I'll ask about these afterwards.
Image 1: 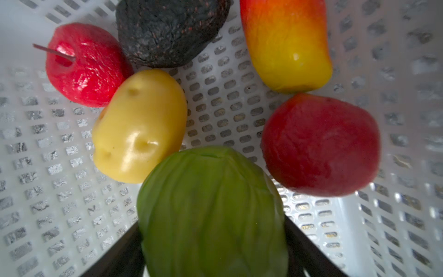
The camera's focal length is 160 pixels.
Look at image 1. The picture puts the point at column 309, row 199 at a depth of 0.134 m.
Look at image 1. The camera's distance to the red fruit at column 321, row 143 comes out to 0.072 m.
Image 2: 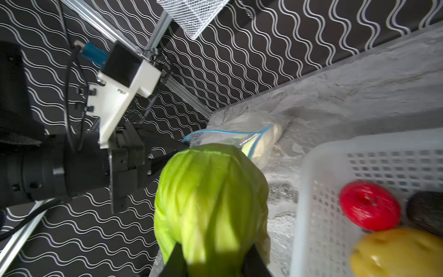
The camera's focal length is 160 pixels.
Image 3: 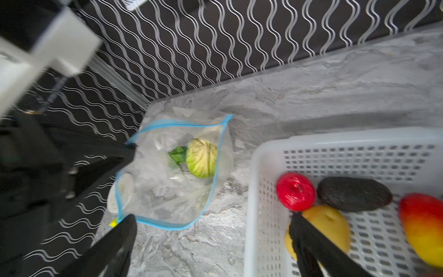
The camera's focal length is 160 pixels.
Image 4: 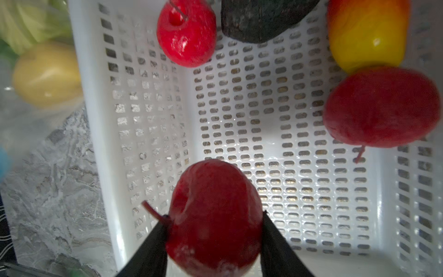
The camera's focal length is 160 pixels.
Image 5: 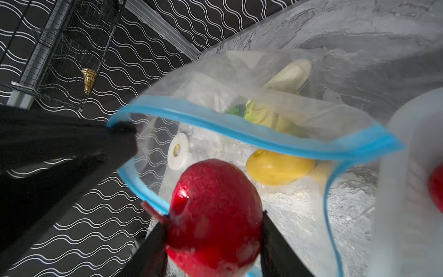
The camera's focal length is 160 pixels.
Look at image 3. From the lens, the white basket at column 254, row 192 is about 0.236 m away.
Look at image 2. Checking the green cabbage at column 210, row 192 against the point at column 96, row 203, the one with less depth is the green cabbage at column 210, row 192.
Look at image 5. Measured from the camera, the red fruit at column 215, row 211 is 0.074 m away.
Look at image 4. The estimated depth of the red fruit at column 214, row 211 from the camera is 0.074 m.
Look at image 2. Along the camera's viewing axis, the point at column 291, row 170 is 0.362 m out.
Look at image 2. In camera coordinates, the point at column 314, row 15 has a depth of 0.378 m.
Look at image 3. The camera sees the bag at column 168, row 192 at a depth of 0.445 m.
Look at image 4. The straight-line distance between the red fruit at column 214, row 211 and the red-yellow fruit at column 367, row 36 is 0.147 m.
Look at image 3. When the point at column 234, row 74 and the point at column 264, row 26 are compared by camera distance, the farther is the point at column 234, row 74.
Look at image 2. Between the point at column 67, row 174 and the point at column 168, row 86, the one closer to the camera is the point at column 67, row 174.
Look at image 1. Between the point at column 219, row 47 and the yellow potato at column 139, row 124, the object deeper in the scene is the point at column 219, row 47.
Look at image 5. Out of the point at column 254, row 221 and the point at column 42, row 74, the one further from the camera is the point at column 42, row 74.
